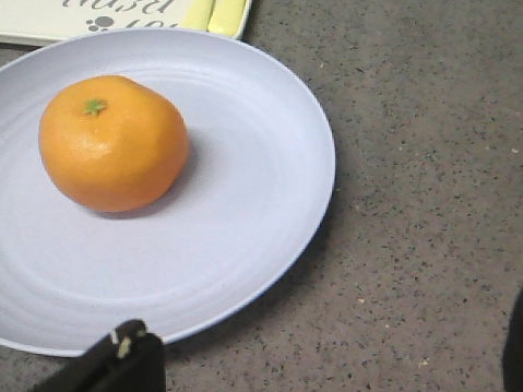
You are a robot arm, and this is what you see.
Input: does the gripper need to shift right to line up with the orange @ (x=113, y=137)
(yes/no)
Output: no
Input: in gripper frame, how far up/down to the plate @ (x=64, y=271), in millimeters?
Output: Shift 61 millimeters down.
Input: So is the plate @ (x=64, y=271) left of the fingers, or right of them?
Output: My answer: left.
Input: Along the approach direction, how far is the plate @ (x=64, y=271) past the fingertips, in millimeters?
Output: 157 millimeters ahead.
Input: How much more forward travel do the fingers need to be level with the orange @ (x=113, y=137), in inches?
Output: Still 6.6 inches.
